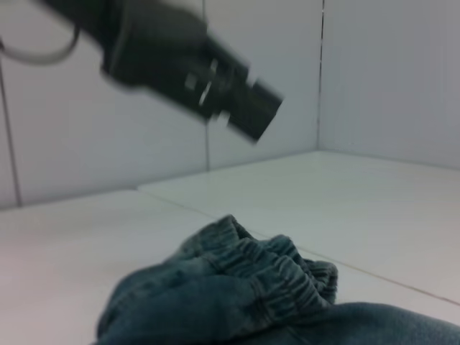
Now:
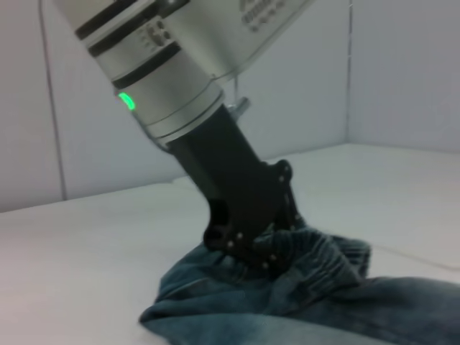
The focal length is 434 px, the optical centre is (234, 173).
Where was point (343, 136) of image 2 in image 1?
[314, 143]
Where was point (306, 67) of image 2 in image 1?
[279, 73]
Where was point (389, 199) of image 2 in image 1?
[359, 211]
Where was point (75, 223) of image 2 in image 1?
[27, 232]
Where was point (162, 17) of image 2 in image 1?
moved
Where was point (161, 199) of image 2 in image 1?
[123, 206]
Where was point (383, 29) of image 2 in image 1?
[356, 37]
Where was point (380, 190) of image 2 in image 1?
[350, 201]
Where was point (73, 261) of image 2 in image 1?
[20, 277]
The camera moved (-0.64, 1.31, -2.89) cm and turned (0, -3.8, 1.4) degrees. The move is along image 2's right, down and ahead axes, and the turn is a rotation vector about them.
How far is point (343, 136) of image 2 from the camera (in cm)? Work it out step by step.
Match in image 1: (314, 143)
Lens distortion: small
With the camera's turn undone = (314, 143) rotated by (0, 3.8, -1.4) degrees = (343, 140)
Disparity in y = 140 − 136 = 4 px, too small to triangulate
Estimated depth ≈ 123.1 cm
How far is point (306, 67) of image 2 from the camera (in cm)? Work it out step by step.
Match in image 1: (279, 73)
Lens distortion: small
With the camera's turn undone = (279, 73) rotated by (0, 3.8, -1.4) degrees = (306, 71)
Disparity in y = 71 − 67 = 4 px, too small to triangulate
Estimated depth ≈ 106.1 cm
